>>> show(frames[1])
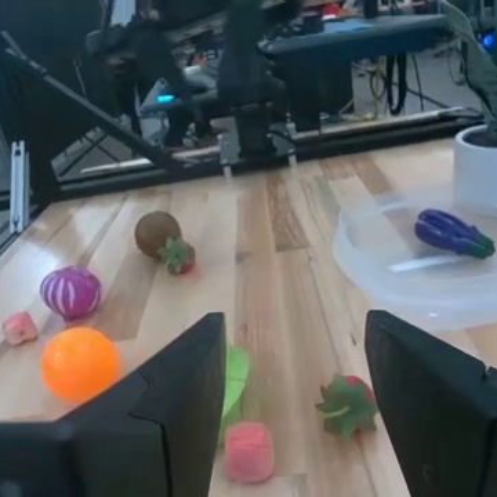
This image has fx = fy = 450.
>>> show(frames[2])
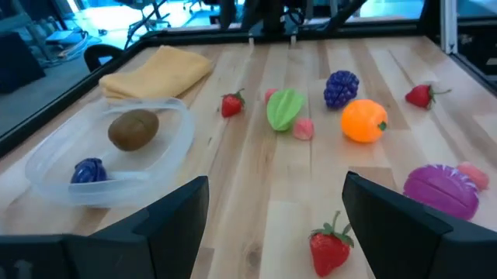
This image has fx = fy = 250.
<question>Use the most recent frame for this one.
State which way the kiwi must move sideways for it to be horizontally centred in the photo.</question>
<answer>right</answer>
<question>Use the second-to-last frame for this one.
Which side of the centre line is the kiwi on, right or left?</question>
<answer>left</answer>
